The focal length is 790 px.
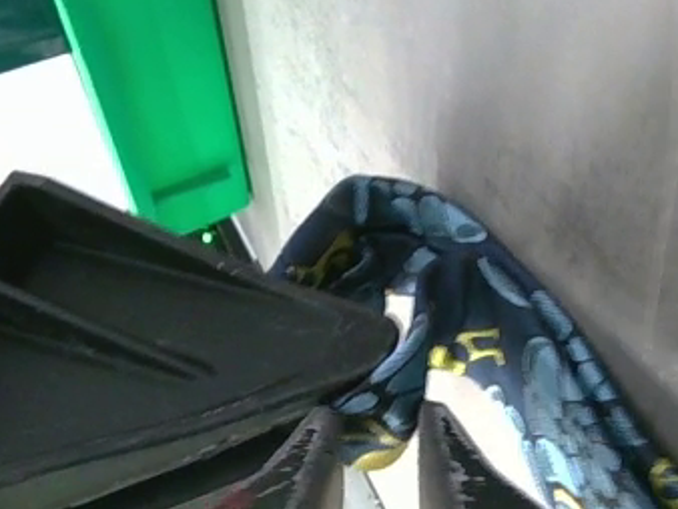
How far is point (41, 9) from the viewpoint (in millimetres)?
369

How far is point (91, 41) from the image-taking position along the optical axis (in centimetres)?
32.4

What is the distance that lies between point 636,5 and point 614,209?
3.1 centimetres

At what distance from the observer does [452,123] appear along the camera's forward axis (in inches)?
6.40

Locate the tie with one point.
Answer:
(562, 405)

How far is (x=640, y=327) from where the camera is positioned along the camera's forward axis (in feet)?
0.39

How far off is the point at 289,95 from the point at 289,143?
0.03 m

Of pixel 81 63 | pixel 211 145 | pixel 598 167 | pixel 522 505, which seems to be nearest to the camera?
pixel 522 505

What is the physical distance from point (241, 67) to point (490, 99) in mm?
220

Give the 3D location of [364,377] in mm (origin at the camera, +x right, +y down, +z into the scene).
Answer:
(5, 23, 142)

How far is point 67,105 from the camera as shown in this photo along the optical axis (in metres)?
0.80

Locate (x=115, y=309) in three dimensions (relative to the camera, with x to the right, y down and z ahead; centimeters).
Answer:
(-4.2, 1.1, 15.1)

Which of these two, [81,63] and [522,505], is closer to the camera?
[522,505]

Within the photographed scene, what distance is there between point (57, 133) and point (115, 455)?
742mm

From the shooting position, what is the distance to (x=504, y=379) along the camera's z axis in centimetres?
15.3

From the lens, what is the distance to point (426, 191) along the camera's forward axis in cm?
16.7

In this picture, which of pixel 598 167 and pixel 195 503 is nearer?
pixel 598 167

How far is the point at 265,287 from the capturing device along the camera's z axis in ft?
0.49
